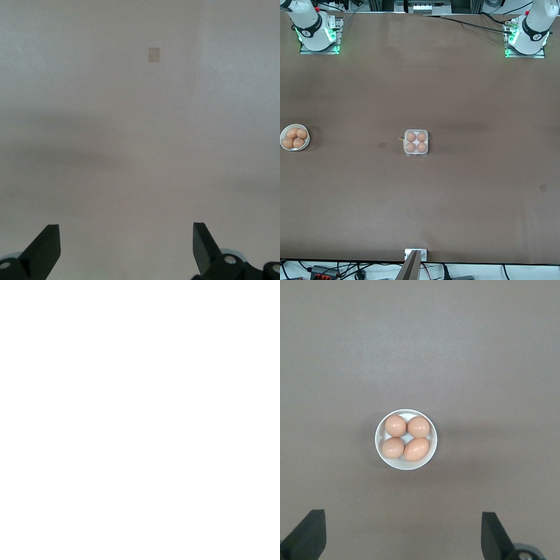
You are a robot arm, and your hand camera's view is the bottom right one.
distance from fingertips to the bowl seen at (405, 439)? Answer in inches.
~14.8 inches.
